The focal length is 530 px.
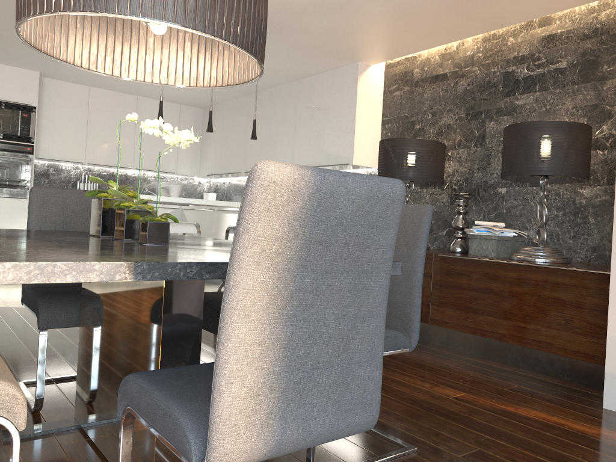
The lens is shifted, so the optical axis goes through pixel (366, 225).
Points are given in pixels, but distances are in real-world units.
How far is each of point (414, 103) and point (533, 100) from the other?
51.7 inches

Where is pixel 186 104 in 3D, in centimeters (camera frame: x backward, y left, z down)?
(-784, 267, -179)

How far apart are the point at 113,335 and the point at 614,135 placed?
3367 mm

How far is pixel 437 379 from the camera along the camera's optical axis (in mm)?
3064

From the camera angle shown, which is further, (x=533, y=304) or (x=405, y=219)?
(x=533, y=304)

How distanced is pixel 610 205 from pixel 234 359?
3.40 meters

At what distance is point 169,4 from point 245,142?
18.3 ft

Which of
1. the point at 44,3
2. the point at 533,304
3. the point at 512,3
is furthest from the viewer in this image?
the point at 512,3

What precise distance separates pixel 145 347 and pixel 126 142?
6537 mm

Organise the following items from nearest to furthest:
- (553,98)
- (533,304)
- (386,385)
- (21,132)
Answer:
(386,385) → (533,304) → (553,98) → (21,132)

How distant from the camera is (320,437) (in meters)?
1.06

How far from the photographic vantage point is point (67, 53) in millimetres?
1910

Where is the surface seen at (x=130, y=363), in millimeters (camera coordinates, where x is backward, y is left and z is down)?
(-1672, 746, 434)

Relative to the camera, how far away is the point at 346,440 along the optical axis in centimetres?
212

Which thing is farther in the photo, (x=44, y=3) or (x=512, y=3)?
(x=512, y=3)

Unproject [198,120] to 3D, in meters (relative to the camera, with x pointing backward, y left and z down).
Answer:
(-8.02, 2.54, -1.59)

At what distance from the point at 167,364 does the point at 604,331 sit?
2.43 meters

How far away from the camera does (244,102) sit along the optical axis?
278 inches

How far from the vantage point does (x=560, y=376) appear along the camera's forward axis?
322 cm

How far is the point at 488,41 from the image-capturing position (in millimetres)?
4538

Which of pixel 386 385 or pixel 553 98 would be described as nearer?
pixel 386 385

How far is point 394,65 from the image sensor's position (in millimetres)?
5417

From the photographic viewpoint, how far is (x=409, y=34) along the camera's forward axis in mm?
4476
